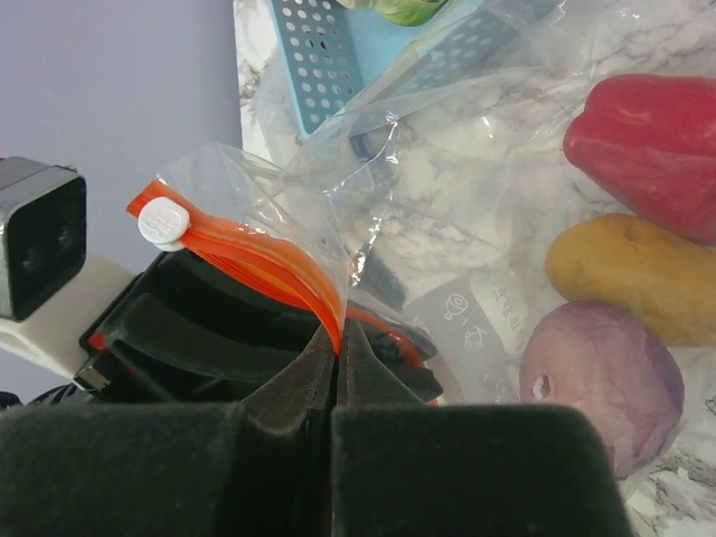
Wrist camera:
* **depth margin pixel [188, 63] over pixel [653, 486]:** 0.37 metres
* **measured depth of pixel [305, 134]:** 0.39 metres
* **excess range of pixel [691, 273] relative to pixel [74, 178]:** 0.04 metres
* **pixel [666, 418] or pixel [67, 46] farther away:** pixel [67, 46]
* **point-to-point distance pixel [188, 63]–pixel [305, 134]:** 0.39 metres
